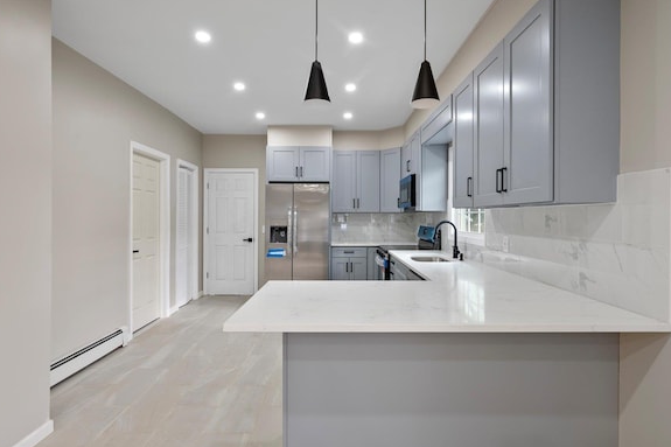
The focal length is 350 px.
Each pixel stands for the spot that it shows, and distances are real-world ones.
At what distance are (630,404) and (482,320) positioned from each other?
2.58 ft

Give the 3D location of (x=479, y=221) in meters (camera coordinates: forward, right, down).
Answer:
(3.29, 1.35, -0.02)

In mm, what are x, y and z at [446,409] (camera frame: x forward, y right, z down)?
(1484, 469, 785)

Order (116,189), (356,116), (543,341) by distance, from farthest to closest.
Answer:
(356,116), (116,189), (543,341)

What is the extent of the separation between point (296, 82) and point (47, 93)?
2086mm

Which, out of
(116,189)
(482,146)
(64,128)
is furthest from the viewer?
(116,189)

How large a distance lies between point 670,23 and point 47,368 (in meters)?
3.47

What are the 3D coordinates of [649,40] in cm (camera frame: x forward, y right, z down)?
(135, 122, -71)

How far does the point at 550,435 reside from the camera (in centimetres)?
149

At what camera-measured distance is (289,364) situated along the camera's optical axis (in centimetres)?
148

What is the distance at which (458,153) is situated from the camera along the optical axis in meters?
2.57

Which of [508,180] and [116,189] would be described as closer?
[508,180]

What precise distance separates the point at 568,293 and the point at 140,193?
4.17 meters

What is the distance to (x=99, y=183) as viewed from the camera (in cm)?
320

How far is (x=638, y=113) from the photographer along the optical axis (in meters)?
1.41

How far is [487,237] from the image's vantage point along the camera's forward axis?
283 centimetres

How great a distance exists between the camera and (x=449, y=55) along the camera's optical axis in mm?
2935

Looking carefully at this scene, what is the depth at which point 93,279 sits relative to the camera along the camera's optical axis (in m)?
3.14

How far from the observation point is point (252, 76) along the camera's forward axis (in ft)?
11.2

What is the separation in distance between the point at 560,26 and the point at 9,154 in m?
2.77

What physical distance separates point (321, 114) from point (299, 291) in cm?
351

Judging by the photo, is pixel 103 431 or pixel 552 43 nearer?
pixel 552 43

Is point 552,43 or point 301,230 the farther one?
point 301,230
